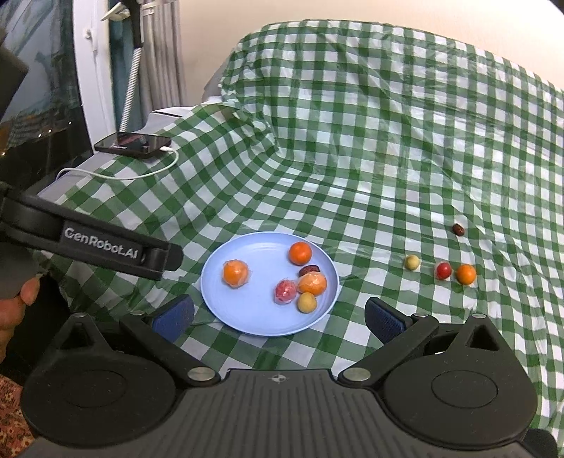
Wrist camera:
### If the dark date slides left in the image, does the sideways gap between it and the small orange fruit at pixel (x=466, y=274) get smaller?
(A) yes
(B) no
B

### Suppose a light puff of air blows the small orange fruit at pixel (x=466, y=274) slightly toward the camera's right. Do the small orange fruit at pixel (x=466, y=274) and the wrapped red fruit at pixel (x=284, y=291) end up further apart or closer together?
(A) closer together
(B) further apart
B

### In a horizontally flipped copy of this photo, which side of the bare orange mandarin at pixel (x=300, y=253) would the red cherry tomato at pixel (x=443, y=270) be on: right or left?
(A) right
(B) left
B

